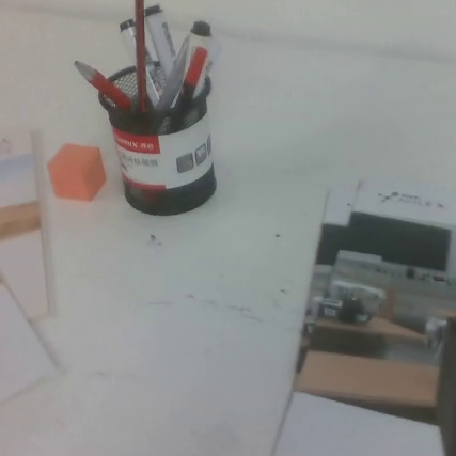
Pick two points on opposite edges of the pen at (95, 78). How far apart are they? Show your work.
Physical size ~ 5.8 cm
Edges: (75, 62), (131, 107)
Apparent size = sqrt((131 - 75)**2 + (107 - 62)**2) = 72 px
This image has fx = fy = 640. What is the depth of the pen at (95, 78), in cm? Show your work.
Distance = focal length * physical size / apparent size = 640 * 5.8 / 72 = 51.6 cm
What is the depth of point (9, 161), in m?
0.645
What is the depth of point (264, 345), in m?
0.439
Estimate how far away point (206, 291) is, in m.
0.484
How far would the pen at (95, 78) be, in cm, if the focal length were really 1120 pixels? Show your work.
Distance = focal length * physical size / apparent size = 1120 * 5.8 / 72 = 90.2 cm
